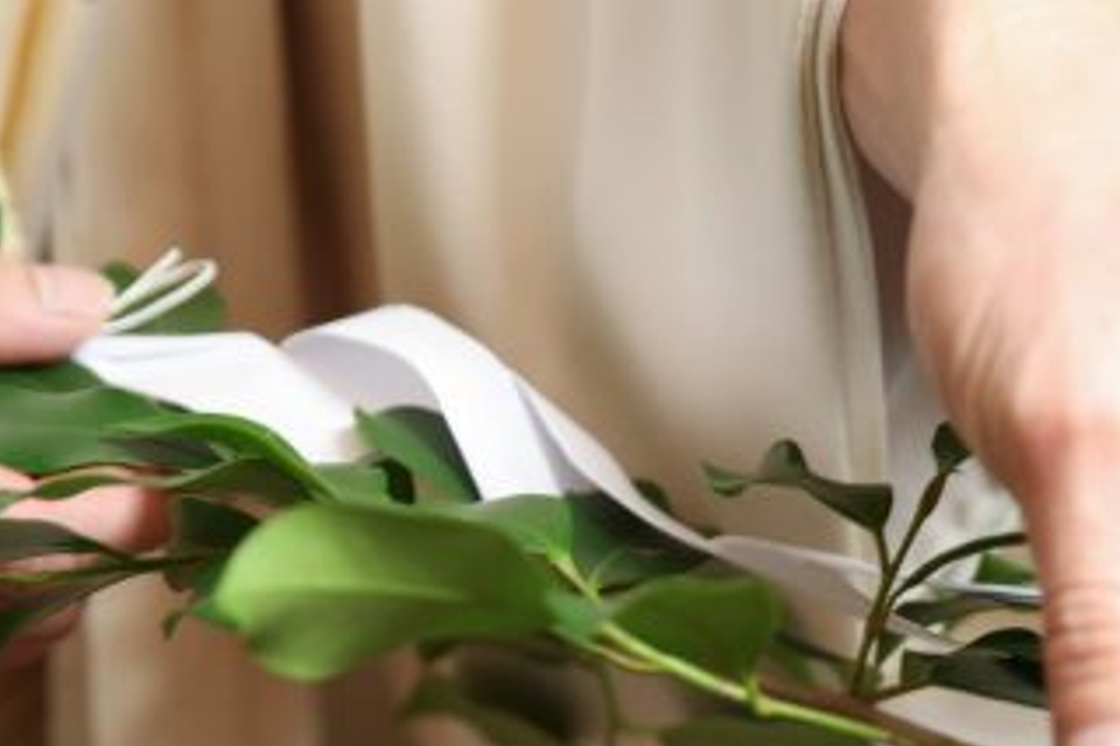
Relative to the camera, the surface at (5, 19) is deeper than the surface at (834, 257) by 145 millimetres.
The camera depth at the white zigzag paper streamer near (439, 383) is 751 millimetres.
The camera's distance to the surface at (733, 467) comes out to 843 millimetres.
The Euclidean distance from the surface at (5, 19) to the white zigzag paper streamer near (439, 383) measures 248 millimetres.
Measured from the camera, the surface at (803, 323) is 803 millimetres away.
